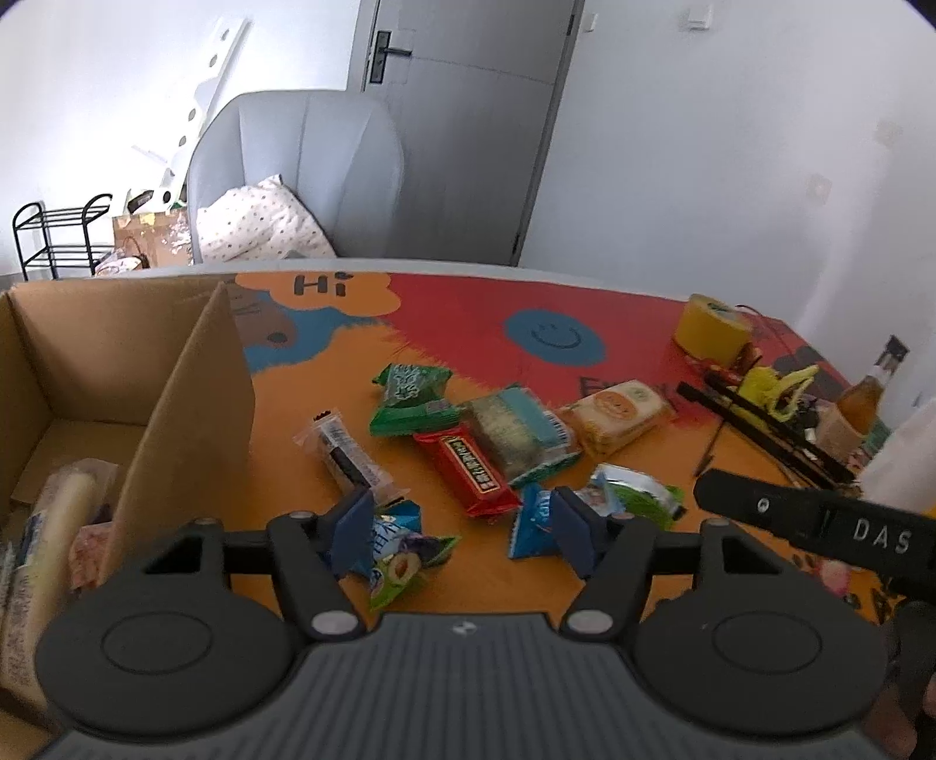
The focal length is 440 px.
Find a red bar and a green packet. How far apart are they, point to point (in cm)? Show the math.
Red bar: at (468, 468), depth ~ 22.9 cm
Green packet: at (410, 398), depth ~ 24.8 cm
Gap in the image plane ~ 5.0 cm
Depth gap = 24.8 - 22.9 = 1.9 cm
Straight-line distance = sqrt(gap in the image plane**2 + depth gap**2) = sqrt(5.0**2 + 1.9**2) = 5.3 cm
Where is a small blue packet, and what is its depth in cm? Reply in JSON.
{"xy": [536, 521], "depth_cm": 21.2}
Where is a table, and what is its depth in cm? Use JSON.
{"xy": [468, 579], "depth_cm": 19.9}
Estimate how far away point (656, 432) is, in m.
0.309
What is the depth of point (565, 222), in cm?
156.9
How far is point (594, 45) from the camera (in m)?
1.218
